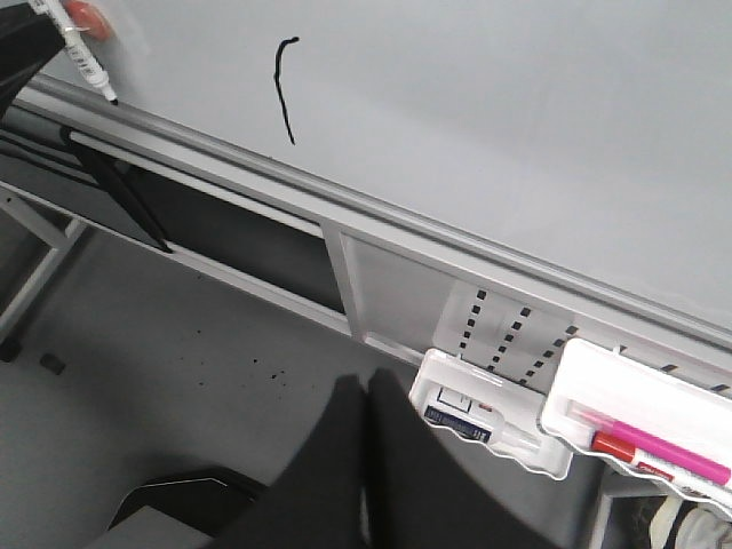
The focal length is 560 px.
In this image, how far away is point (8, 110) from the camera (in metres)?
0.587

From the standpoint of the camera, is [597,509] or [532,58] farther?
[597,509]

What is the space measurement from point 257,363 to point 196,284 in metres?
0.246

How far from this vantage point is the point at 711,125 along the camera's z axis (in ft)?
0.748

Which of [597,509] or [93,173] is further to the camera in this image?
[597,509]

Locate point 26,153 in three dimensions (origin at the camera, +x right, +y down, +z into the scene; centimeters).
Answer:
(-41.3, -13.0, 67.9)

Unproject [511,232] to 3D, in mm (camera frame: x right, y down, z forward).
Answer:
(91, -19, 360)

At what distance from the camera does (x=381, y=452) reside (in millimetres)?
85

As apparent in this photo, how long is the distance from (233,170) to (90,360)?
0.961 metres

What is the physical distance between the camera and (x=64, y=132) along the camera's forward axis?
1.879ft

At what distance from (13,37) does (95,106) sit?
0.516 ft

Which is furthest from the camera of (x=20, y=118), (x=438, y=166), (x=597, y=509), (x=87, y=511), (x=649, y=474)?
(x=87, y=511)

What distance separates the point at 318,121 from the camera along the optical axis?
346 millimetres

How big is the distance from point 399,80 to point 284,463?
3.242 feet

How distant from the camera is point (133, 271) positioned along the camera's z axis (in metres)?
1.316

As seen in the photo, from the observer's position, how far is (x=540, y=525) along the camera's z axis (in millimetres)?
1039

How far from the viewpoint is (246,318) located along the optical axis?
1251mm

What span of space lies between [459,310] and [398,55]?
0.320 meters

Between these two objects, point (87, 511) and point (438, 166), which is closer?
point (438, 166)

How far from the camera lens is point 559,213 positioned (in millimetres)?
321

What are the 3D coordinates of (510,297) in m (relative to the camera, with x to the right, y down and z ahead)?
(0.117, 0.030, 0.467)

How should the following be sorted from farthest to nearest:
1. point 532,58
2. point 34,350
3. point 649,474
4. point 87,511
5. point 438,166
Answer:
point 34,350 > point 87,511 > point 649,474 > point 438,166 > point 532,58

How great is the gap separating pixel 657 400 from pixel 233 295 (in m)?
0.979
